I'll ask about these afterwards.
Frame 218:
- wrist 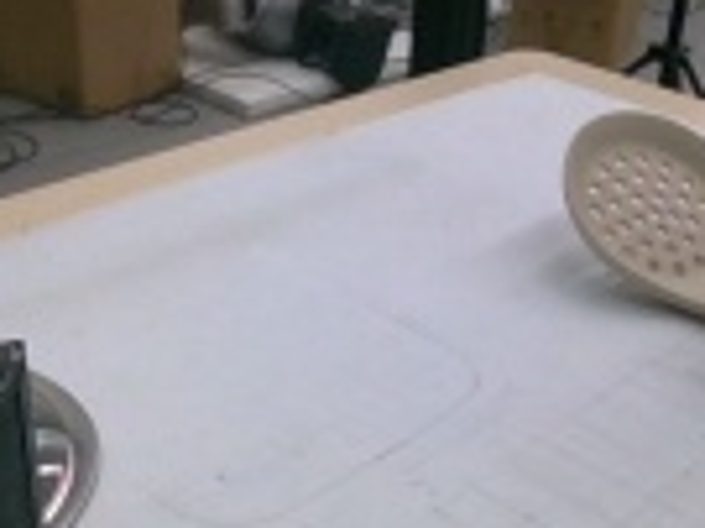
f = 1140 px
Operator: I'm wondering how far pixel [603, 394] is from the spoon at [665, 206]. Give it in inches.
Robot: The real-world distance between the spoon at [665, 206] and pixel [603, 394] is approximately 5 inches.
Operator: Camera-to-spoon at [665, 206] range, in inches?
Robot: The distance from the camera to the spoon at [665, 206] is 20 inches.
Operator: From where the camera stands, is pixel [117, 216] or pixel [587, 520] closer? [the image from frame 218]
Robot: Weighing pixel [117, 216] against pixel [587, 520] for camera distance, the nearer is pixel [587, 520].
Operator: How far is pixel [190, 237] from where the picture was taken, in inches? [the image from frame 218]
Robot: Measured from the camera, pixel [190, 237] is 21 inches away.
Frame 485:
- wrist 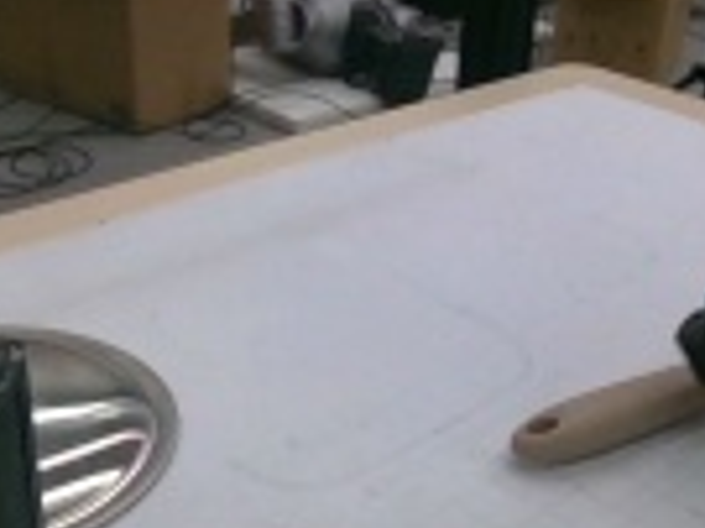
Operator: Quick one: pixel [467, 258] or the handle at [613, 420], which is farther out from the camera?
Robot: Given the handle at [613, 420] and pixel [467, 258], the farther one from the lens is pixel [467, 258].
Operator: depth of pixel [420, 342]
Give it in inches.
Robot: In this image, the depth of pixel [420, 342] is roughly 19 inches.
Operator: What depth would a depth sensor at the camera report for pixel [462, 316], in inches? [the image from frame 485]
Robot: The z-distance from the camera to pixel [462, 316] is 20 inches.
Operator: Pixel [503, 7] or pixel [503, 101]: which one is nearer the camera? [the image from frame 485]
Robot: Pixel [503, 7] and pixel [503, 101] differ in depth, and the closer of them is pixel [503, 101].
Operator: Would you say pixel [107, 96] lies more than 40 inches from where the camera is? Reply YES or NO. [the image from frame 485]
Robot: YES
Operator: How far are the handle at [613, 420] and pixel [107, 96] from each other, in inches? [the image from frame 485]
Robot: A straight line from the handle at [613, 420] to pixel [107, 96] would be 88 inches long.
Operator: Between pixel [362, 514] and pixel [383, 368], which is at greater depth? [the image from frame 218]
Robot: Given pixel [362, 514] and pixel [383, 368], the farther one from the lens is pixel [383, 368].
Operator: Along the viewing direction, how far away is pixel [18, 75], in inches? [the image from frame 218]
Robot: Pixel [18, 75] sits 99 inches from the camera.
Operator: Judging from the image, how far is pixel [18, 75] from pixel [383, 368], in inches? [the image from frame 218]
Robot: Pixel [18, 75] and pixel [383, 368] sit about 88 inches from each other.
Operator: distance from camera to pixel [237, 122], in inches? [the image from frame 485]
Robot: The picture puts pixel [237, 122] at a depth of 100 inches.
